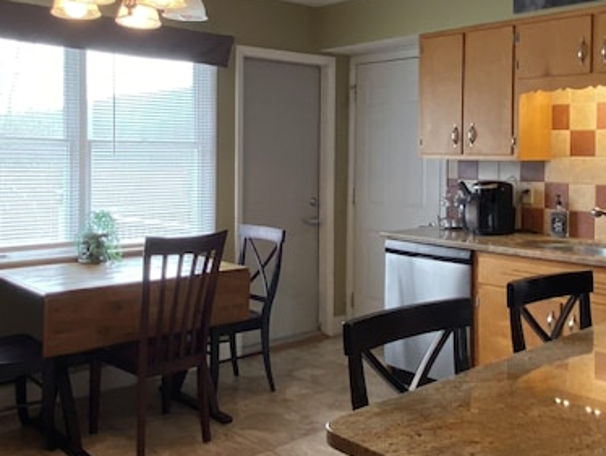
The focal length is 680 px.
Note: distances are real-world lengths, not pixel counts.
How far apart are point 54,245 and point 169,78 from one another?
4.00 feet

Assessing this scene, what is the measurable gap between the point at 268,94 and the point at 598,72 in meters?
2.19

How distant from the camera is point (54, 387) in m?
3.10

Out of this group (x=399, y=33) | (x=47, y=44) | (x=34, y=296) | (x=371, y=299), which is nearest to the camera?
(x=34, y=296)

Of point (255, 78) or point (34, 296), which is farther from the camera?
point (255, 78)

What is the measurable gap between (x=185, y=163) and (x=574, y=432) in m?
3.46

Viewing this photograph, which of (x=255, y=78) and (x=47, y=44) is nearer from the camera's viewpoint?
(x=47, y=44)

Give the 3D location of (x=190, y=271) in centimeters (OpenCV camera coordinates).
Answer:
(-53, 20, 321)

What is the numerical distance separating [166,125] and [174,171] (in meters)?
0.29

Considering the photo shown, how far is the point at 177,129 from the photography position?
423cm

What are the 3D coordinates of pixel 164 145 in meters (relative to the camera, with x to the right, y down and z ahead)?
(-0.85, -0.51, 4.18)

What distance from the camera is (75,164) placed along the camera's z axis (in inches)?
150

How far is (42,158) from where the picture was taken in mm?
3677

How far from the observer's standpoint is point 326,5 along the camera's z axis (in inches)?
188

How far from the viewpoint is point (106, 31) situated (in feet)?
12.3

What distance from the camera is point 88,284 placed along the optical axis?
3.12 metres

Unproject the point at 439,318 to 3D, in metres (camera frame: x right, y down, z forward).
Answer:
(0.32, 0.21, 1.62)

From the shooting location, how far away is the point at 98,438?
3.31m

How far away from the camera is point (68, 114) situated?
148 inches

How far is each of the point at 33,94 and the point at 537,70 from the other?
106 inches

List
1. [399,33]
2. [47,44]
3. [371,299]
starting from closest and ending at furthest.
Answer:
[47,44], [399,33], [371,299]

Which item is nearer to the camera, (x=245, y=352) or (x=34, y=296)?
(x=34, y=296)

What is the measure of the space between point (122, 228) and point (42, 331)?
3.88 ft
